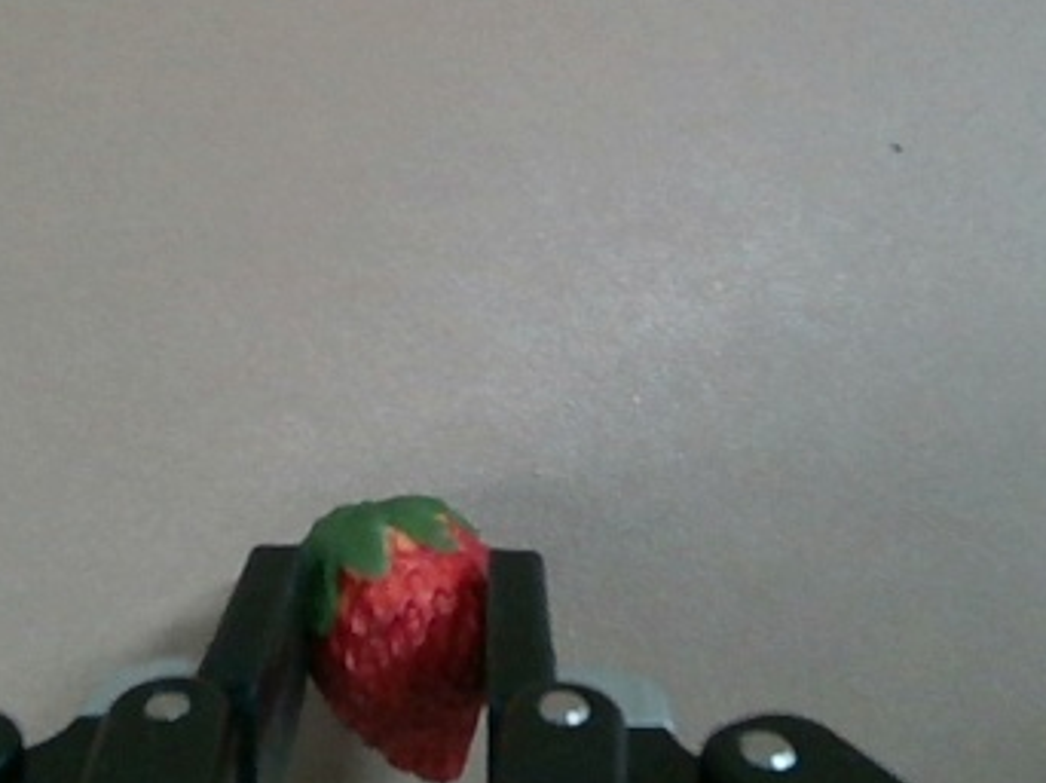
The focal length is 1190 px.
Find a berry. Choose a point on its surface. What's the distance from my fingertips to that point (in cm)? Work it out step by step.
Where the fingertips would meet: pixel (394, 666), depth ≈ 16.4 cm
Berry: pixel (402, 634), depth ≈ 14.4 cm
Ahead = object depth - fingertip depth = 14.4 - 16.4 = -2.0 cm
Right of the fingertips ≈ 0.2 cm
Down from the fingertips ≈ -1.2 cm
Total distance = √(ahead² + right² + down²) = √((-2.0)² + 0.2² + (-1.2)²) = 2.3 cm
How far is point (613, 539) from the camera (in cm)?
20.3
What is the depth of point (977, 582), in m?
0.216
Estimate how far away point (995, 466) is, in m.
0.225
